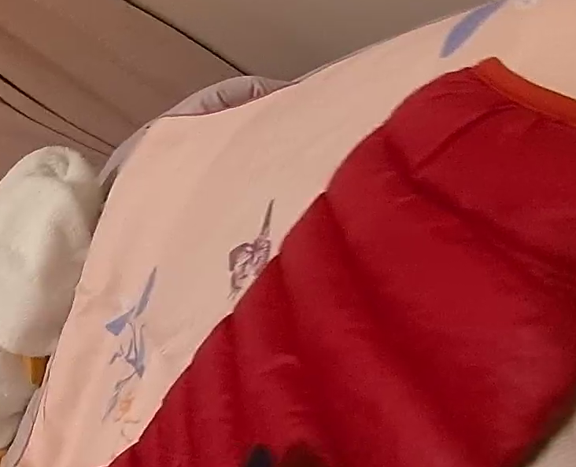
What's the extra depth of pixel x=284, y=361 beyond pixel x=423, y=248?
Pixel x=284, y=361 is 25 mm farther back.
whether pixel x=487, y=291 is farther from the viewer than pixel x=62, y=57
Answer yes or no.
no
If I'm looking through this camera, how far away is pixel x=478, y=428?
Depth: 85 mm.
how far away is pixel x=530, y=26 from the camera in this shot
It's roughly 165 mm from the lens.
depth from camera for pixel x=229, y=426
Around 154 mm.
